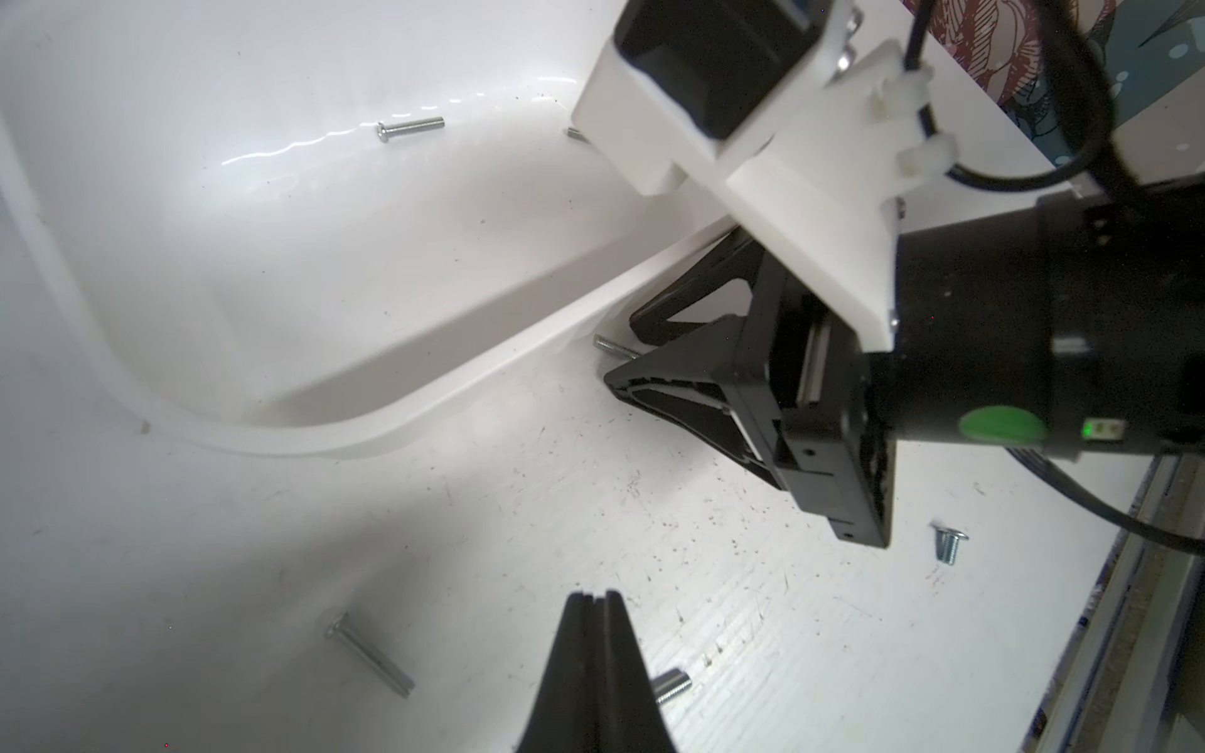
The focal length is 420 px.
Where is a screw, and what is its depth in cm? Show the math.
Position in the image: (341, 629)
Opposite edges: (333, 622), (414, 686)
Size in the image = sqrt((414 - 333)^2 + (686 - 622)^2) = 103 px
Real size ≈ 3.3 cm
Depth = focal length * real size / size in the image = 420 * 3.3 / 103 = 13.5 cm
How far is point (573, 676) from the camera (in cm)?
7.0
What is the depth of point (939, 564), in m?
0.210
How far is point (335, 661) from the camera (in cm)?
13.4
